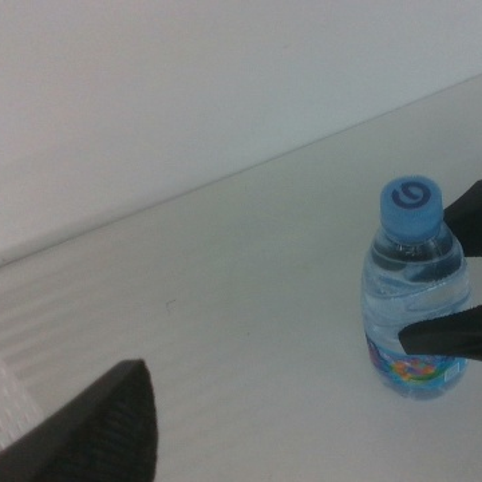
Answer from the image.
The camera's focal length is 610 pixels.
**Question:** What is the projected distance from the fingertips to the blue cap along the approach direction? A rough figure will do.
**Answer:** approx. 19 centimetres

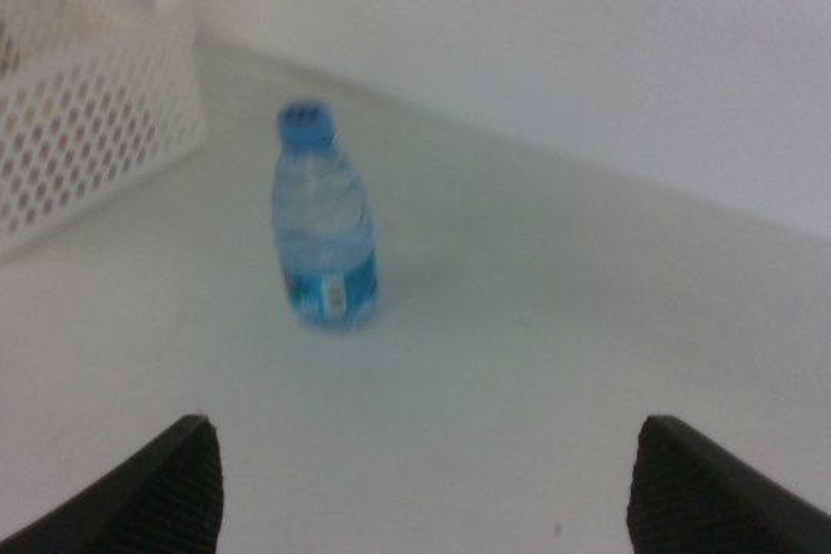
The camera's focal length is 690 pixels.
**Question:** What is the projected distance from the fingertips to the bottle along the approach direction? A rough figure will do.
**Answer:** approx. 30 centimetres

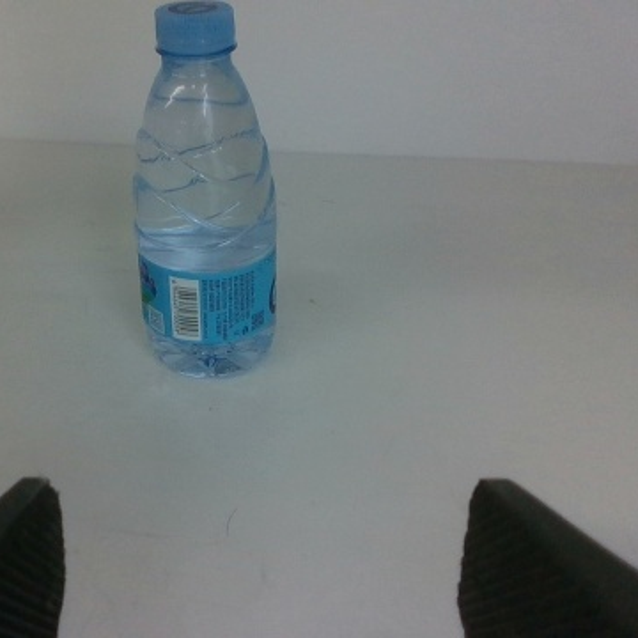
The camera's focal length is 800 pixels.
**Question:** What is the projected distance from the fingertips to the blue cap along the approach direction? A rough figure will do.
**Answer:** approx. 23 centimetres

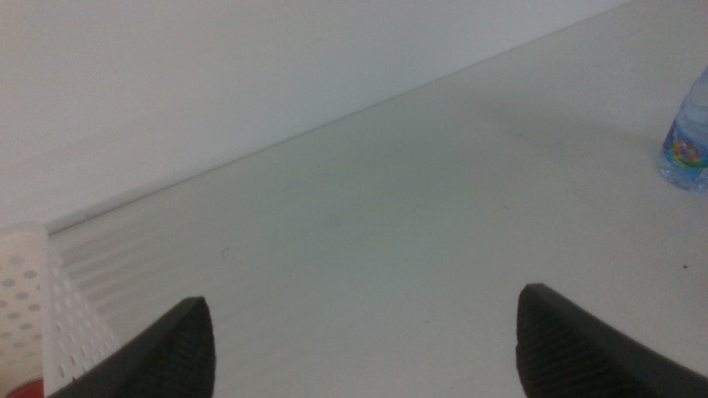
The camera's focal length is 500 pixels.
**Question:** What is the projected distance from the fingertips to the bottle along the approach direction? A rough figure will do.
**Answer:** approx. 34 centimetres

